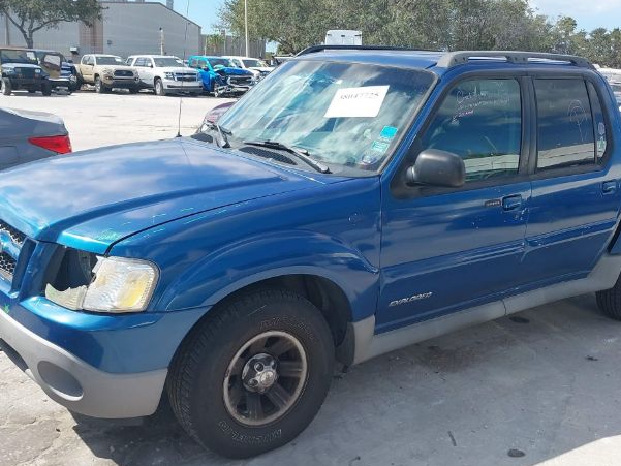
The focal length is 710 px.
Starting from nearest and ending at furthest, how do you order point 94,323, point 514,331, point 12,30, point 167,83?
1. point 94,323
2. point 514,331
3. point 167,83
4. point 12,30

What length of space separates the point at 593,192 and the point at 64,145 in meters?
4.73

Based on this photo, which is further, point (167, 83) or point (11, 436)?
point (167, 83)

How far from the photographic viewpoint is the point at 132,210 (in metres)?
3.05

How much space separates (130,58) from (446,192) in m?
35.4

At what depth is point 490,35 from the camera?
129 ft

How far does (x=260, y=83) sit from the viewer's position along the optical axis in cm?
470

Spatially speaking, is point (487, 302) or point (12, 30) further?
point (12, 30)

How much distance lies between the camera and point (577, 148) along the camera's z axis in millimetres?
4500

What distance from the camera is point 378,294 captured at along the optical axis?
3.57 metres

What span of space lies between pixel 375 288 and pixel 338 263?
0.31m

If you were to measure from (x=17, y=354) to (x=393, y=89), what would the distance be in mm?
2322

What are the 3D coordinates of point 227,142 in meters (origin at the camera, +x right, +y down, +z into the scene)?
(-0.48, -0.53, 4.16)

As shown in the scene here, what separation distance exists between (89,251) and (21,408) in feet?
4.52

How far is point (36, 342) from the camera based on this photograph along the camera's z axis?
292 centimetres

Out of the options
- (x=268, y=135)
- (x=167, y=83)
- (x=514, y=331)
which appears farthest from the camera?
(x=167, y=83)

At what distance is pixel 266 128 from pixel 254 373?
1.55m

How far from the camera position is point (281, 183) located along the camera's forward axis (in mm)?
3366

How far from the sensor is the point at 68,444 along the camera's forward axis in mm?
3434

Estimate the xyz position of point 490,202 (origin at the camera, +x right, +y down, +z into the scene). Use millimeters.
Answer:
(1012, -174, 3963)

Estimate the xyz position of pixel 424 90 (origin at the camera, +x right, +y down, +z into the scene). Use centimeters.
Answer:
(60, -76, 376)

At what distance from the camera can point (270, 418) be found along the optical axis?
3.33m

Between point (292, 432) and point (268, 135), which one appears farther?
point (268, 135)
